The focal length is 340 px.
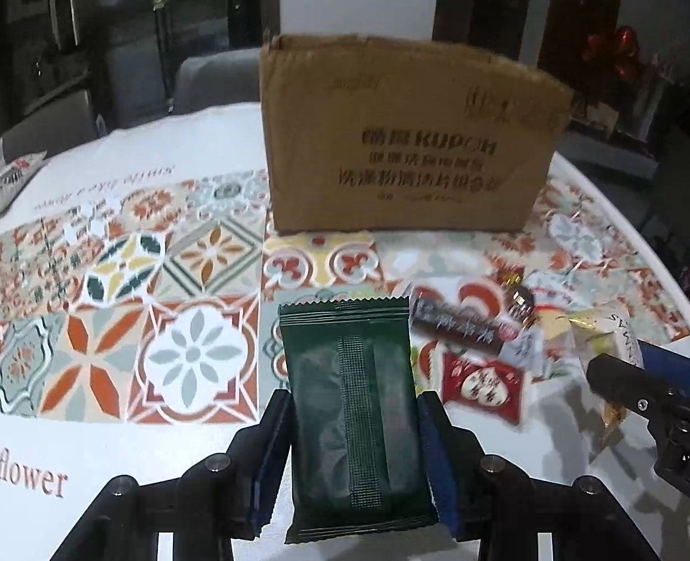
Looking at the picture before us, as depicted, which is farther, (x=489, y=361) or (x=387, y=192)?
(x=387, y=192)

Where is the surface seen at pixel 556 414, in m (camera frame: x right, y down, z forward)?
(0.136, 0.083, 0.176)

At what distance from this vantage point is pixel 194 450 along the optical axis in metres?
0.160

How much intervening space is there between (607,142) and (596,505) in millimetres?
2820

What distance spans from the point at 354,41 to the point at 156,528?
1.239 ft

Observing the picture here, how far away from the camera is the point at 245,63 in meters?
0.569

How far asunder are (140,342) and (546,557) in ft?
0.965

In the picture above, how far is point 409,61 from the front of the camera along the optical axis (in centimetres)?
18.1

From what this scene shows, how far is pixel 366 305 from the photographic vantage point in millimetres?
137

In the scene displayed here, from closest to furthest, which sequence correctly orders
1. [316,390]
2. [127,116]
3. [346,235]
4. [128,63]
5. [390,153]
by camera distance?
[316,390], [390,153], [346,235], [128,63], [127,116]

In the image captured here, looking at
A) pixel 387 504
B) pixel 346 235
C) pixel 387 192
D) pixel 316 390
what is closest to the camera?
pixel 387 504

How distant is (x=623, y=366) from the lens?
10.9cm

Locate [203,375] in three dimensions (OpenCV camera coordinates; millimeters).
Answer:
(-89, 58, 194)

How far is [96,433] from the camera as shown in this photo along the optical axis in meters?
0.159

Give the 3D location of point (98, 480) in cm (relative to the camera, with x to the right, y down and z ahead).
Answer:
(-15.1, 11.5, 13.8)

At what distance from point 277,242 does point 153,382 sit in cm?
14.9

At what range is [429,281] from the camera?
9.96 inches

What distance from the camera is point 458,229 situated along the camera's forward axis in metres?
0.299

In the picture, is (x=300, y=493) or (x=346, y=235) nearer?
(x=300, y=493)

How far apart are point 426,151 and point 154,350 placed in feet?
0.781

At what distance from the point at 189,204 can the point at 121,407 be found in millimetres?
221

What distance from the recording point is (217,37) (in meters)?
1.081

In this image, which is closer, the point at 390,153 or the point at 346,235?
the point at 390,153
